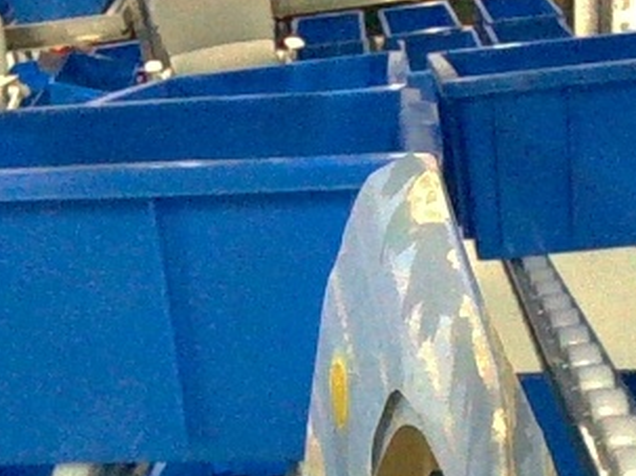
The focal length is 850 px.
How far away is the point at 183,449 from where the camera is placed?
44.8 cm

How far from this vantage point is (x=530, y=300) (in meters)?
0.80

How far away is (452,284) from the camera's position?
0.328 ft

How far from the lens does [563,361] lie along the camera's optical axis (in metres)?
0.68

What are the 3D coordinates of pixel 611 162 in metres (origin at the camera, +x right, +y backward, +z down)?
(0.254, -0.723, -0.066)

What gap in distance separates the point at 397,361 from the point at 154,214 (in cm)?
33.4

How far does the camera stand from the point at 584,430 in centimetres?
51.9

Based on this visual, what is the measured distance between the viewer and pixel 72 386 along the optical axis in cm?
46.1

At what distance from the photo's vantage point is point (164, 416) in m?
0.45

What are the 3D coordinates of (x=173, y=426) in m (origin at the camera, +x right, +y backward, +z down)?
(-0.077, -0.451, 0.101)

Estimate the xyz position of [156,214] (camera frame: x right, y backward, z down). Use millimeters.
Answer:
(-81, -436, -11)

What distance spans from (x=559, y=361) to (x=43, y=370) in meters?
0.42

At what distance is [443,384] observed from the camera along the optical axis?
0.10 meters

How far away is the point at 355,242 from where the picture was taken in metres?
0.15
